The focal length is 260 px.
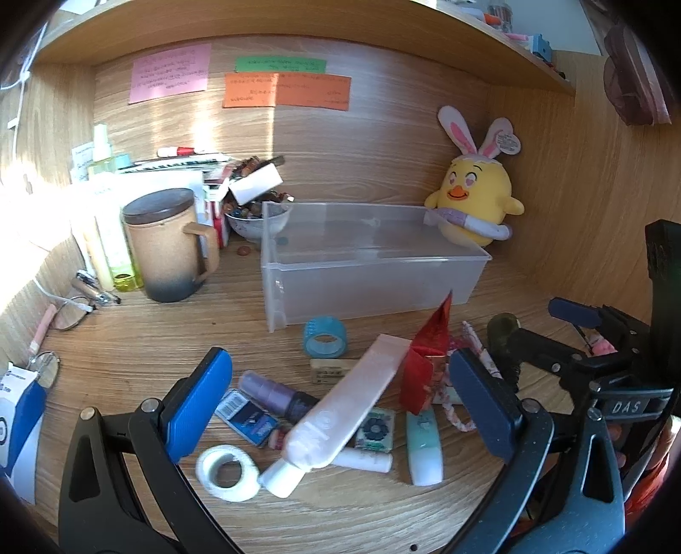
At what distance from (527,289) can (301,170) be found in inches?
17.62

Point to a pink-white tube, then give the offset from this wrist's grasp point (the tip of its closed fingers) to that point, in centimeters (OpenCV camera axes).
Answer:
(341, 409), offset (0.1, 5.4, 2.6)

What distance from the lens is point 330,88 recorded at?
0.355m

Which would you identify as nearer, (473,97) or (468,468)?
(468,468)

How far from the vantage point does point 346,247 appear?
0.402 meters

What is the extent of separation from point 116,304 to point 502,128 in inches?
27.65

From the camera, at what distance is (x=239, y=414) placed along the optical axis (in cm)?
16.6

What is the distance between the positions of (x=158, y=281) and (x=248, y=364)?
14.1 centimetres

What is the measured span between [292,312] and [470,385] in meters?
0.192

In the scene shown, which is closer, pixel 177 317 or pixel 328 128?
pixel 177 317

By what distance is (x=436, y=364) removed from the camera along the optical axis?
0.508ft

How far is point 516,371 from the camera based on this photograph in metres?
0.188

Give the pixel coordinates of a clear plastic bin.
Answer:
[374, 272]

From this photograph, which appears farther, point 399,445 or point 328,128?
point 328,128

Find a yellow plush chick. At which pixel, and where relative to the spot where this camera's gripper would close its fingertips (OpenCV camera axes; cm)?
(473, 200), offset (22.7, -16.2, 26.1)

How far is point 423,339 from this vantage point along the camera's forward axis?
17.2 centimetres

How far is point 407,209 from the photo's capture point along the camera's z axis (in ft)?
1.284

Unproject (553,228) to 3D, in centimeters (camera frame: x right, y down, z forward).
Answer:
(37.3, -8.3, 33.8)

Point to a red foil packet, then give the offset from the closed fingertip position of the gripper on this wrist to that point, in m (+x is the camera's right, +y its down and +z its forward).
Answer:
[425, 362], offset (0.055, 0.021, 0.024)

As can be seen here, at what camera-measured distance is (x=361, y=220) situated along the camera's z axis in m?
0.382

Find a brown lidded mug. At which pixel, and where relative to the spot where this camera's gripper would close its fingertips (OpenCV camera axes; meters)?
(170, 243), offset (-0.172, -0.068, 0.095)

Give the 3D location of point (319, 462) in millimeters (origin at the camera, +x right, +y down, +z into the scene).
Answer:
(-13, 116, 132)
